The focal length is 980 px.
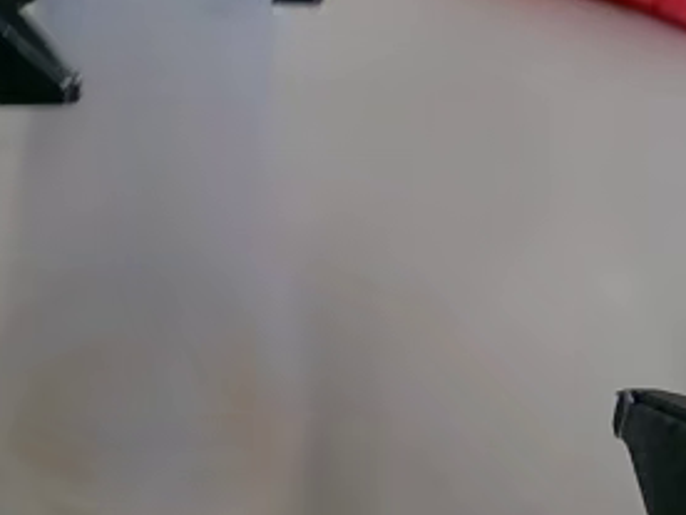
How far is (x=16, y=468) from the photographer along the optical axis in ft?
0.78

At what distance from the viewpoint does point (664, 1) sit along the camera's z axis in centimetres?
54.6

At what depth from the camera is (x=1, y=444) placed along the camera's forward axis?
24.4cm

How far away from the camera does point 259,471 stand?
25.3 cm

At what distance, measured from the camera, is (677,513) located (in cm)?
9.2

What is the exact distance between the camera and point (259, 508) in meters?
0.24
